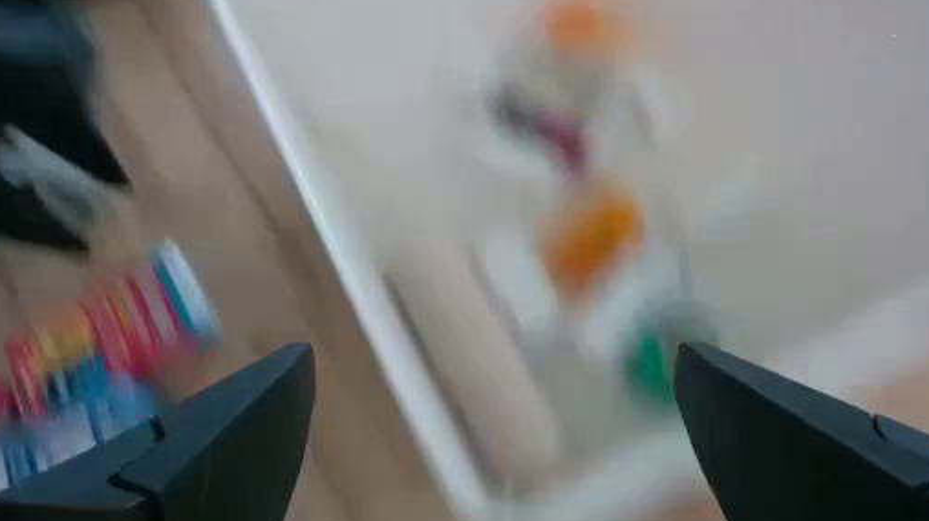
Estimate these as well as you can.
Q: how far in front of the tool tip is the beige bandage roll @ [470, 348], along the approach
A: Something like 23.3 cm.
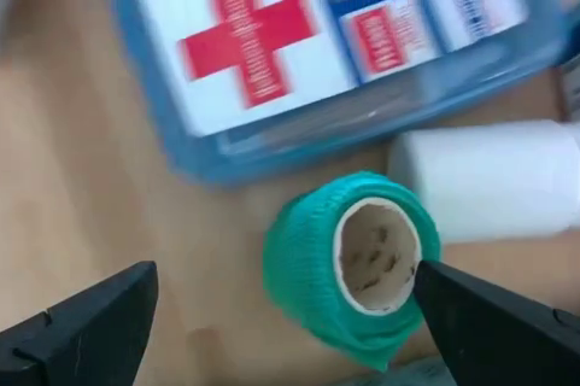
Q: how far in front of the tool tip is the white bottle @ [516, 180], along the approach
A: Something like 2.4 cm.
